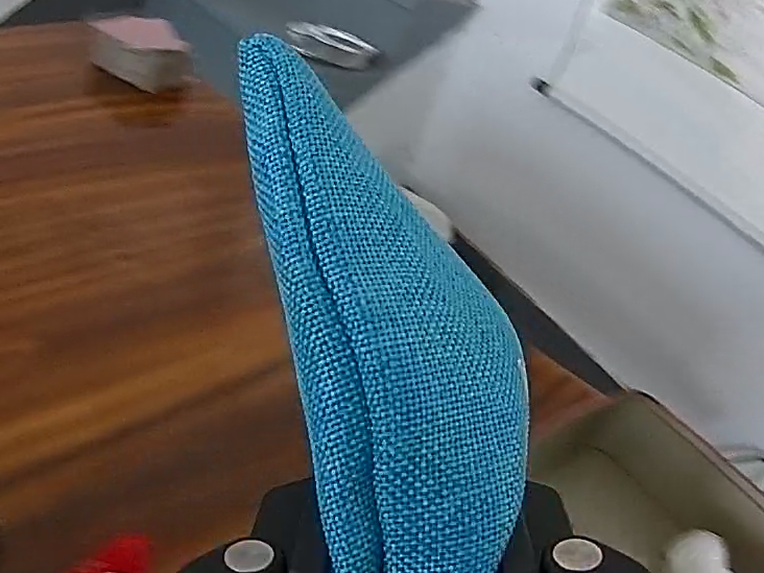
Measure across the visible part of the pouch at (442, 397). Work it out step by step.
Actual span ≈ 3.1 cm
Endpoints: (303, 411), (527, 389)
Apparent span = √((527 - 303)² + (411 - 389)²) = 225 px
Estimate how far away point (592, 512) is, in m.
0.338
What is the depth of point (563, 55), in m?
1.304
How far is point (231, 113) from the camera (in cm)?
60.3
